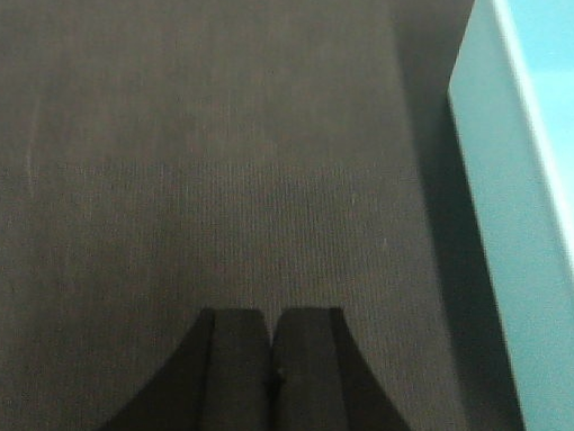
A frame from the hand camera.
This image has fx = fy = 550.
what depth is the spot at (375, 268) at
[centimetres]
approximately 30.5 cm
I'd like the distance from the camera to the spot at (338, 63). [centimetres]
approximately 35.3 cm
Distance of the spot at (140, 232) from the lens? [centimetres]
approximately 30.8 cm
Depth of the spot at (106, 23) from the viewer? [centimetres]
approximately 36.1 cm
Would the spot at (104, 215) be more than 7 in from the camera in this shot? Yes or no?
yes
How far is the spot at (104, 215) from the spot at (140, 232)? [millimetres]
approximately 24 mm
